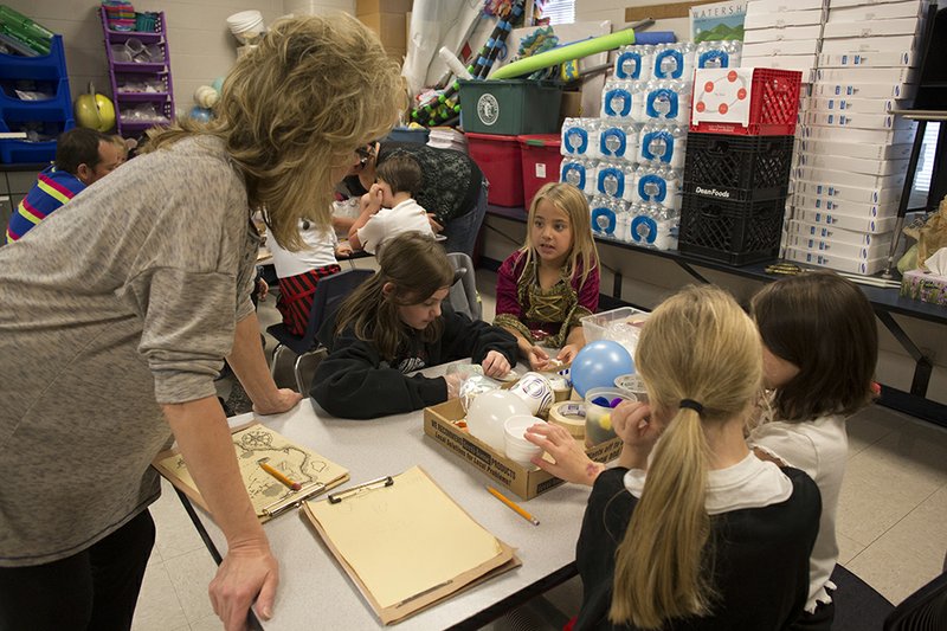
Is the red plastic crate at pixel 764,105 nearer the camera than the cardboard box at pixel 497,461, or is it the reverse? The cardboard box.
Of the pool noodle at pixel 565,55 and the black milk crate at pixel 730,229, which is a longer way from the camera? The pool noodle.
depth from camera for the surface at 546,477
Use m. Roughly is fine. 1.5 m.
